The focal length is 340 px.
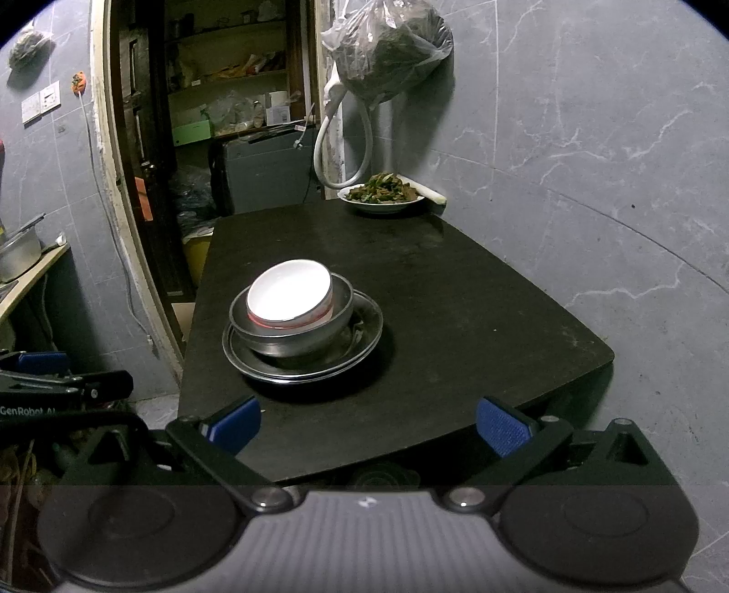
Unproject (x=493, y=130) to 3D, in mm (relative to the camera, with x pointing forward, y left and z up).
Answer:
(466, -201, 305)

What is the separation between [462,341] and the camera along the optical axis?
36.7 centimetres

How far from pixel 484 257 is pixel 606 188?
25.8cm

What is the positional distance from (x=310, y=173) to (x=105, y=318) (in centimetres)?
104.0

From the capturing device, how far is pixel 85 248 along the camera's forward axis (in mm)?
825

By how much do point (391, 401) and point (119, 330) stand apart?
122.7 centimetres

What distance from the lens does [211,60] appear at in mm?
1532

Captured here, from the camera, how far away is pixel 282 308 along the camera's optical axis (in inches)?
12.03

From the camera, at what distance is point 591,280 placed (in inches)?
14.32

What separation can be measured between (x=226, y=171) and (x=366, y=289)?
116.6 cm

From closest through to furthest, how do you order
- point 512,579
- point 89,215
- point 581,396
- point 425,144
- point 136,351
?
point 512,579
point 581,396
point 425,144
point 89,215
point 136,351

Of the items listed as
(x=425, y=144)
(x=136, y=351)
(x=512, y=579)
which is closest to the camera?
(x=512, y=579)

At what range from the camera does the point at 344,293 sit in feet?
1.11

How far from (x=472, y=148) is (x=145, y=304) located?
115.6 centimetres

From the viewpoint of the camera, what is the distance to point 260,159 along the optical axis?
123.8cm

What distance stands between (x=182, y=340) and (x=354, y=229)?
105.3 centimetres

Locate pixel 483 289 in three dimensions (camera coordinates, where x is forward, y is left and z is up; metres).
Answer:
(0.459, -0.161, 0.038)

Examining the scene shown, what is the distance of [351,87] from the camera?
621 millimetres

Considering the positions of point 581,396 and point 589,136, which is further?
point 581,396

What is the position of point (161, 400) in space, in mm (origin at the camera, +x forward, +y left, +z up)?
(1238, 913, -368)

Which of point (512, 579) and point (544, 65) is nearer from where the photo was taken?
point (512, 579)

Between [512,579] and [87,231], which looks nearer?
[512,579]

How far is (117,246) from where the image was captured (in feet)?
2.89
